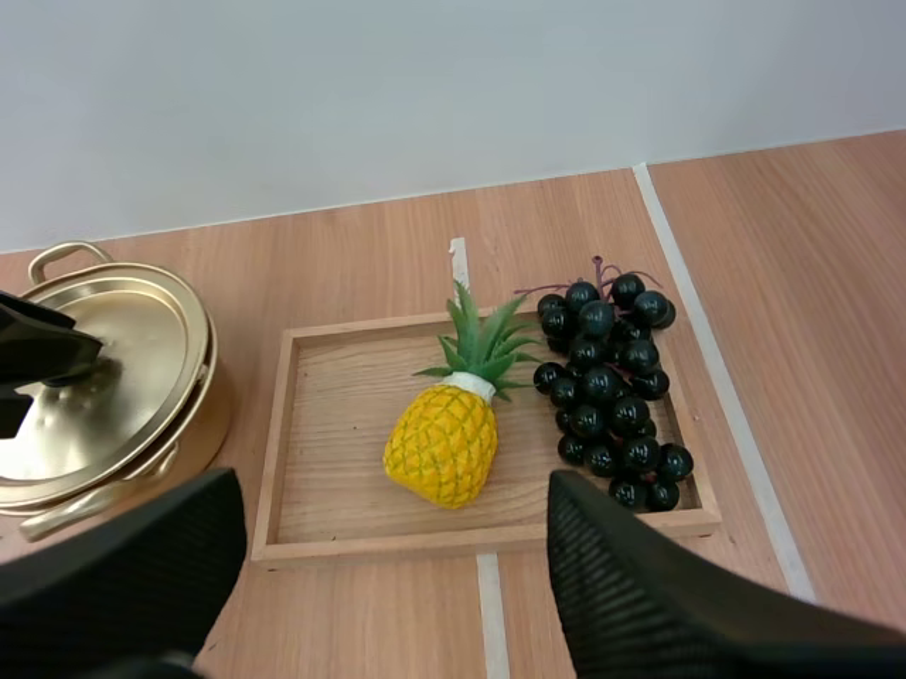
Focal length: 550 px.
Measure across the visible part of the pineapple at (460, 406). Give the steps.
Physical size ≈ 12.4 cm
Endpoints: (422, 496), (504, 305)
Size in the image = sqrt((504 - 422)^2 + (496 - 305)^2) = 208 px
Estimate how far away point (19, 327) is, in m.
0.282
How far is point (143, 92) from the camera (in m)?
0.392
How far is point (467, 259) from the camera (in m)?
0.444
